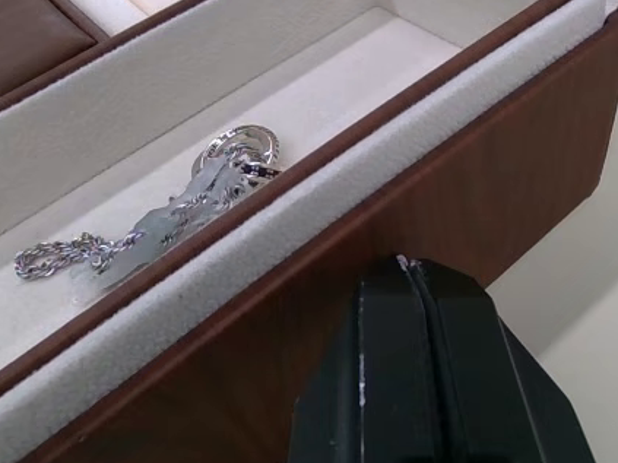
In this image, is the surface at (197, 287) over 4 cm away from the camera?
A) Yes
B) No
A) Yes
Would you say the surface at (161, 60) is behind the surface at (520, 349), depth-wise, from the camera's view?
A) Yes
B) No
A) Yes
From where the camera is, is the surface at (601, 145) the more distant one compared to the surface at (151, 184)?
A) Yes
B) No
B) No
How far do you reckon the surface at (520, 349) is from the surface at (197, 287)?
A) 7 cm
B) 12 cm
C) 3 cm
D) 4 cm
D) 4 cm
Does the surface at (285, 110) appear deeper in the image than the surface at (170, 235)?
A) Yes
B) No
A) Yes
